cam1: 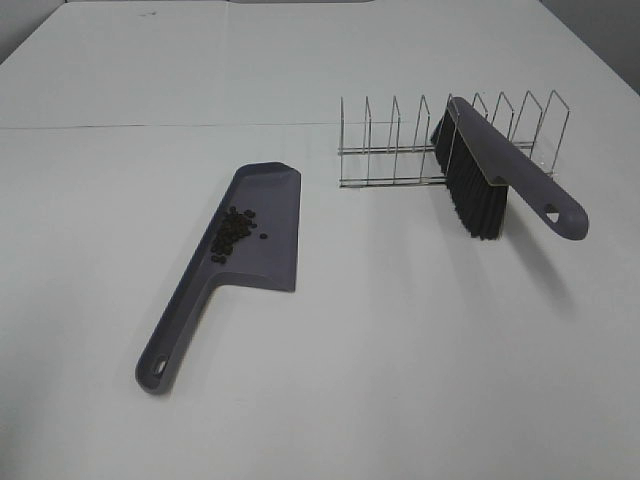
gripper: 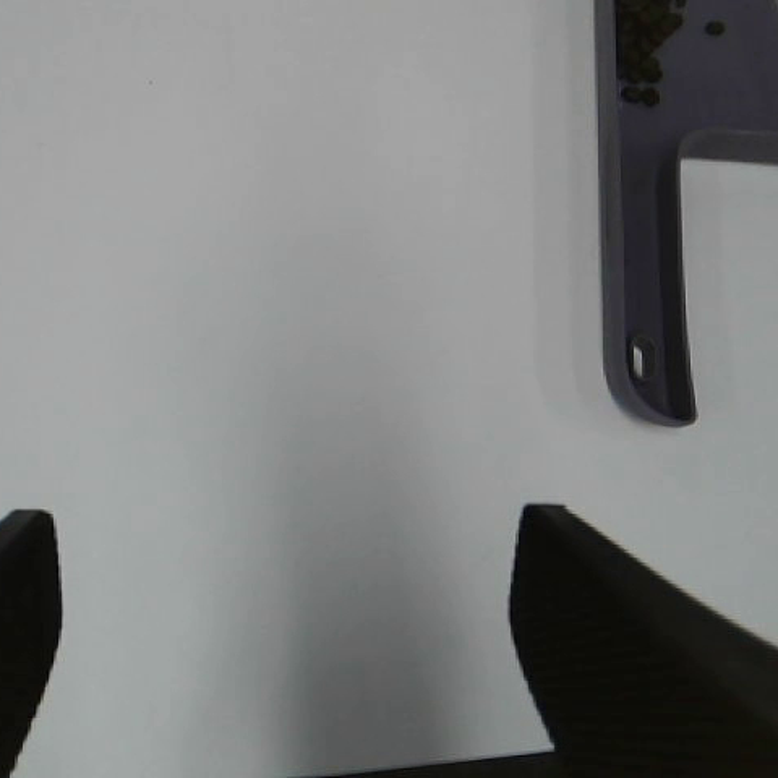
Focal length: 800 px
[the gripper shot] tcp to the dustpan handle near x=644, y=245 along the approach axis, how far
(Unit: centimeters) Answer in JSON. {"result_cm": 25.3}
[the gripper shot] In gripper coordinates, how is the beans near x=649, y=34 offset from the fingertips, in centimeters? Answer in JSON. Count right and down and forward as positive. {"right_cm": 18.2, "down_cm": -7.8, "forward_cm": 31.7}
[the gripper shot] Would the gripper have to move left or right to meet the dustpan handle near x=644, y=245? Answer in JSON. {"result": "right"}
